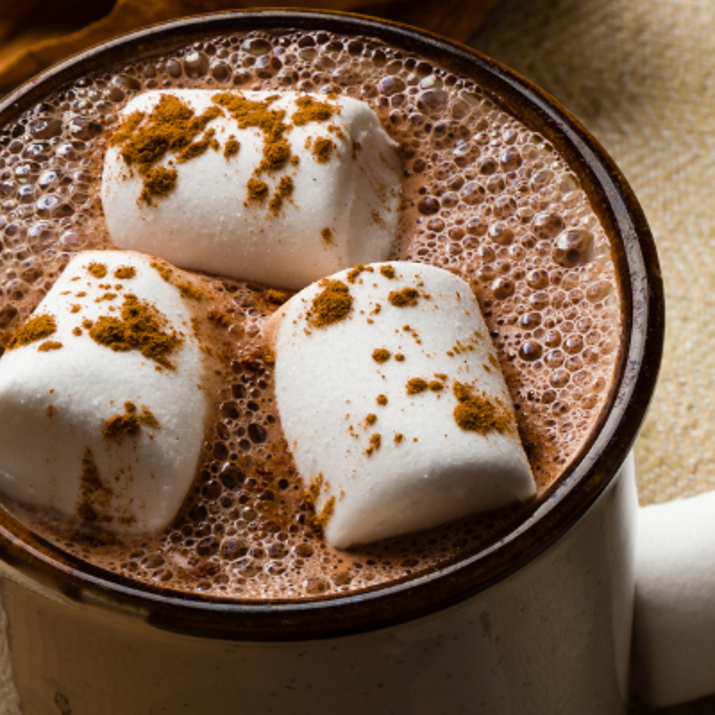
nearer item, the surface at x=333, y=142 vs the surface at x=680, y=574 ... surface at x=333, y=142
est. distance the hot chocolate @ x=245, y=451 to the marshmallow @ x=254, y=186 (metres) ... 0.028
depth reading for the marshmallow @ x=254, y=186 (metres) ... 0.211
the hot chocolate @ x=245, y=451 depth estimate (metres) ... 0.207
